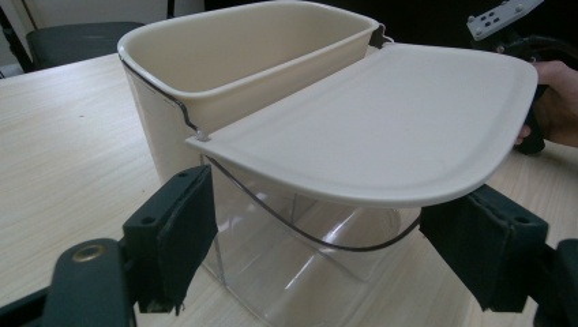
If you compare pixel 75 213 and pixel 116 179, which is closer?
pixel 75 213

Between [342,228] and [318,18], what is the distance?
161 mm

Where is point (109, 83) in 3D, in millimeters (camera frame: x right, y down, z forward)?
(-223, -99, 364)

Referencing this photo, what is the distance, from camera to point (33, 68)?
88.6 centimetres

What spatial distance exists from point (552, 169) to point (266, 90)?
36.3 centimetres

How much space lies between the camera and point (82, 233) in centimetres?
21.1

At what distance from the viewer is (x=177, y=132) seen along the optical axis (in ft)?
0.39

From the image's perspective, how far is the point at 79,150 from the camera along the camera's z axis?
0.27 metres

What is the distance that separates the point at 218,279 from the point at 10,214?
165mm

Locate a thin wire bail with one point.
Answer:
(286, 221)

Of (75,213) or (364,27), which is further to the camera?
(75,213)

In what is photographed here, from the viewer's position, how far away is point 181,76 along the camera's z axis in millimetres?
174

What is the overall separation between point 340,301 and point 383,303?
0.03 meters

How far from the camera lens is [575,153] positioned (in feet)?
1.16

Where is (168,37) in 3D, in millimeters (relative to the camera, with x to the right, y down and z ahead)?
(-65, -68, 159)

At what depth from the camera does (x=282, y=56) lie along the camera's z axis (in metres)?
0.23

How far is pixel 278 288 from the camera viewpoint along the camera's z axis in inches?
7.73

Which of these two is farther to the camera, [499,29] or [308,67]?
[499,29]
